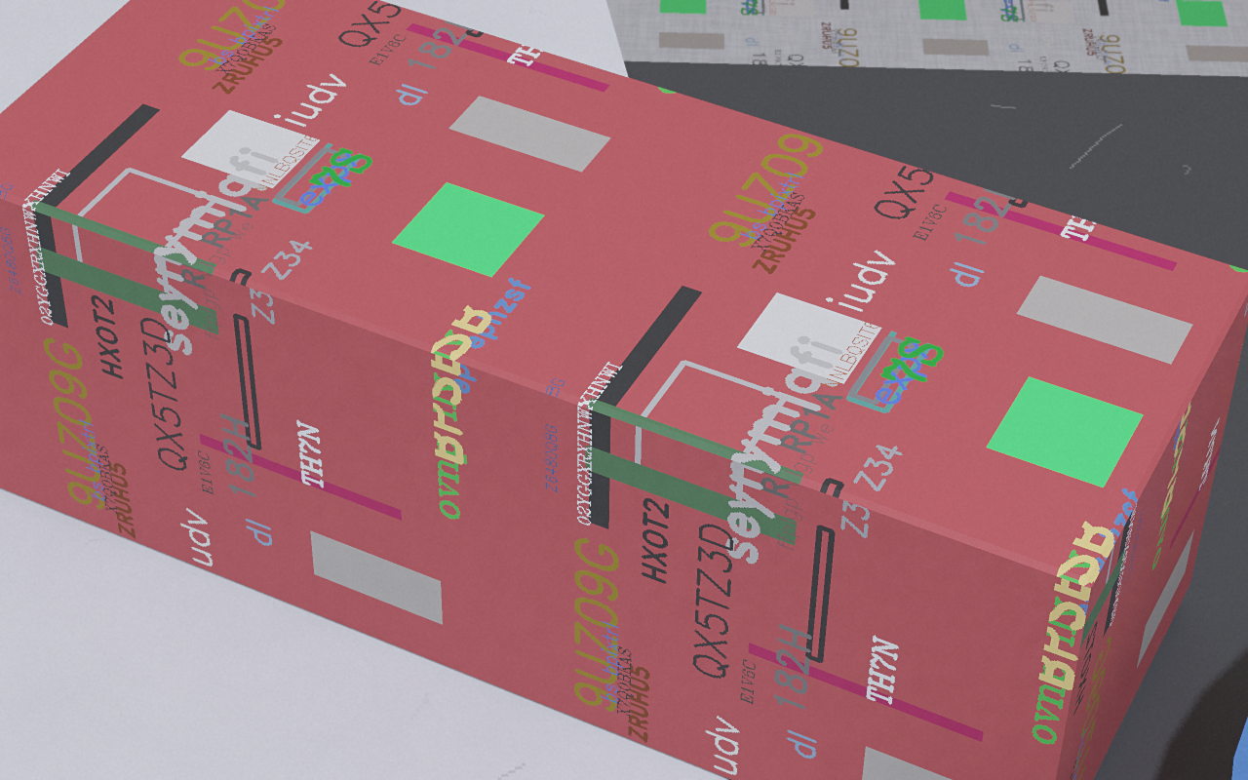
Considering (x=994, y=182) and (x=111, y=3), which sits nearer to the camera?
(x=994, y=182)

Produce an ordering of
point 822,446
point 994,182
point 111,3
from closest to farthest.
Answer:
point 822,446
point 994,182
point 111,3

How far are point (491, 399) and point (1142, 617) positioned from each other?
0.106 meters

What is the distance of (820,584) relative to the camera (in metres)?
0.393

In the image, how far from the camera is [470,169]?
17.04 inches

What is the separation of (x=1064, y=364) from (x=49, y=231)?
0.511ft

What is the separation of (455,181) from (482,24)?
0.158 metres

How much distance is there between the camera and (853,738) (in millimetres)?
410

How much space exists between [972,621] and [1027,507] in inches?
0.71

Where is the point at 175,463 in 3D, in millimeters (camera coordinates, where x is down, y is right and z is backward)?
(12, -72, -448)

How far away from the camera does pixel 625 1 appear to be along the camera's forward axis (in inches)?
83.34

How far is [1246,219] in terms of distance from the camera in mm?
541

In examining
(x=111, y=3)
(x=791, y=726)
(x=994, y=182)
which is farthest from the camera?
(x=111, y=3)

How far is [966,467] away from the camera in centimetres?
38.4

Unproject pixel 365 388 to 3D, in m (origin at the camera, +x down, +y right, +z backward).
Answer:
(0.000, -0.039, -0.414)

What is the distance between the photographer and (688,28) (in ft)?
6.861

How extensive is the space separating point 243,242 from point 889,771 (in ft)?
0.411

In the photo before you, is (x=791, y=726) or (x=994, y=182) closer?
(x=791, y=726)

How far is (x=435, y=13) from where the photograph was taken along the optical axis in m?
0.585

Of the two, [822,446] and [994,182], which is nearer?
[822,446]

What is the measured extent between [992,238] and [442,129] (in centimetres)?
8.9

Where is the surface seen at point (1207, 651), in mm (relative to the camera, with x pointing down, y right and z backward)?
(43, 96, -456)

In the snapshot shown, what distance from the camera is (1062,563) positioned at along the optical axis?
14.60 inches
